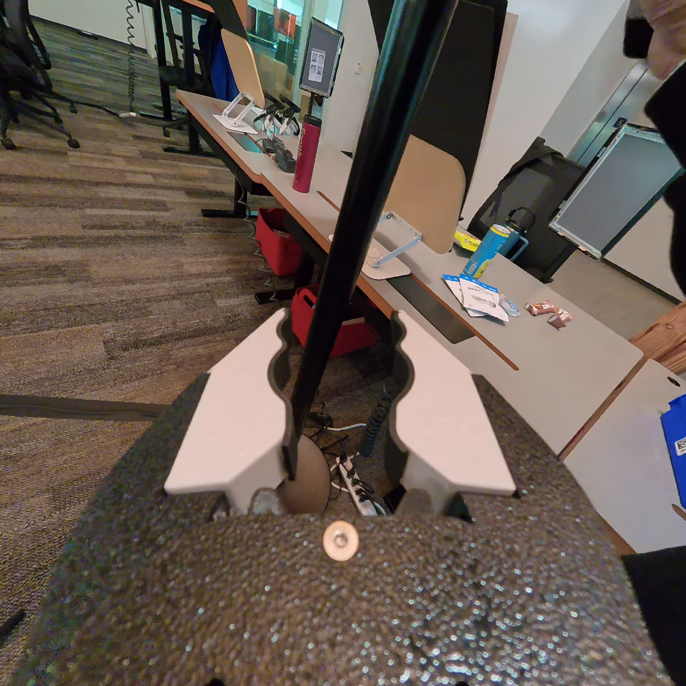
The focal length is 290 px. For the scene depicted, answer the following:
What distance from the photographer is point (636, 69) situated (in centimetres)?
323.7

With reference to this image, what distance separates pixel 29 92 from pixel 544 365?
4.285 meters

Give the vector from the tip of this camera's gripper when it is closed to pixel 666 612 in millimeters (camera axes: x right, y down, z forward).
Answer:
(264, 235, 82)

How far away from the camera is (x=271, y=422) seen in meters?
0.077

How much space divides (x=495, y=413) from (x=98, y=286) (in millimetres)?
1837

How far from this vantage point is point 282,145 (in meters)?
1.176

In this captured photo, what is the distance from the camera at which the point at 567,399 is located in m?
0.625

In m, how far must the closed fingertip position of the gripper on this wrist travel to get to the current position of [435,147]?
0.633

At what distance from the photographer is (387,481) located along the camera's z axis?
3.776 ft

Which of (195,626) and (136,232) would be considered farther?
(136,232)

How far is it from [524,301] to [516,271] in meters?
0.225

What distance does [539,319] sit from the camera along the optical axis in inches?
33.74

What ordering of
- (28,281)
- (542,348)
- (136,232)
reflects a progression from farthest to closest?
(136,232)
(28,281)
(542,348)

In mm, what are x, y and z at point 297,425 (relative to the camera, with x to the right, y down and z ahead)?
(-109, 197, 685)

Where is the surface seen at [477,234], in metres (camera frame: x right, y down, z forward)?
(0.717, -0.578, 1.538)

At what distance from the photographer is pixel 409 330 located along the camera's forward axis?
0.117 meters

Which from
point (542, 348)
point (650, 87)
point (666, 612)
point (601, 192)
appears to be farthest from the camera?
point (650, 87)

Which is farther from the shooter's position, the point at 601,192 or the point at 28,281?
the point at 28,281

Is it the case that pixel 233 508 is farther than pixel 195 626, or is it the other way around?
pixel 233 508

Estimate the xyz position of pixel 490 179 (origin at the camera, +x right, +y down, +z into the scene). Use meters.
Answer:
(1.673, -1.855, 3.267)

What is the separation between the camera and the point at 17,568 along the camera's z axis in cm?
72.2

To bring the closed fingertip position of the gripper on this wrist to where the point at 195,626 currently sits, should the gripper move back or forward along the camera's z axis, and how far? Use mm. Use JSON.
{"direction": "back", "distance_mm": 112}

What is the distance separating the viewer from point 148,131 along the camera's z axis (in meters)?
3.021

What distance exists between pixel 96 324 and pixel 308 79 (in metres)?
1.896

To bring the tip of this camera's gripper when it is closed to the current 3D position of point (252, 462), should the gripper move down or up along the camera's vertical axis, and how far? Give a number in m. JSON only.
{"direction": "down", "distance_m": 0.042}

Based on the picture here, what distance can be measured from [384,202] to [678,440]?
785 mm

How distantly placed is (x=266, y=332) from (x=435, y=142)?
674 mm
